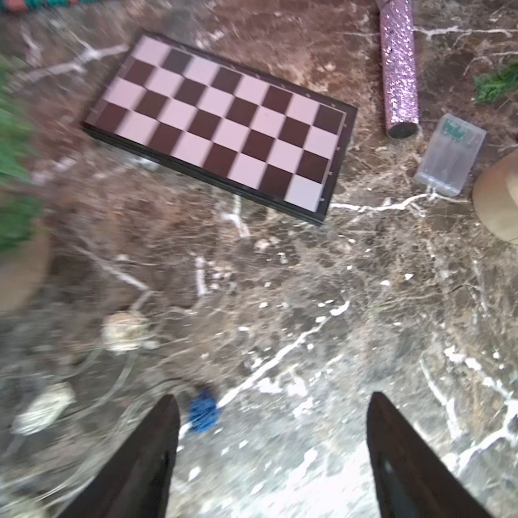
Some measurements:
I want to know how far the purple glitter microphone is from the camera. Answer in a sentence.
From the look of it, the purple glitter microphone is 37.4 cm from the camera.

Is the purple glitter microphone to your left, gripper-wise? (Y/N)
N.

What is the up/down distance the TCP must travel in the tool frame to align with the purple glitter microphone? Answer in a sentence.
From the hand camera's perspective, the purple glitter microphone is offset from the gripper centerline by 2.6 cm up.

